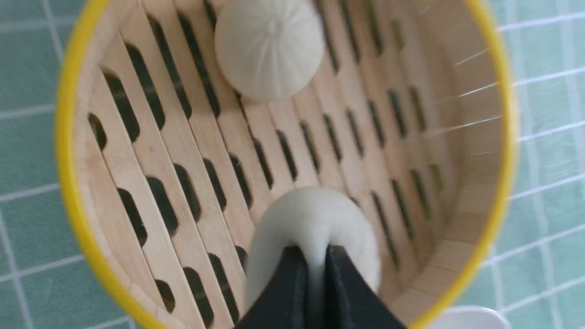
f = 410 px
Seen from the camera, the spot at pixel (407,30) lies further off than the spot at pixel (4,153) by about 3.3 cm.
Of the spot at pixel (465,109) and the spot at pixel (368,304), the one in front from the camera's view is the spot at pixel (368,304).
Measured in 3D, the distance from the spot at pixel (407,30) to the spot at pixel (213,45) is 11.0 cm.
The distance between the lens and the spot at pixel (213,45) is 20.5 cm.
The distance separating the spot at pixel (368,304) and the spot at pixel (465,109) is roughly 19.2 cm.
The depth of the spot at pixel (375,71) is 23.1 cm.
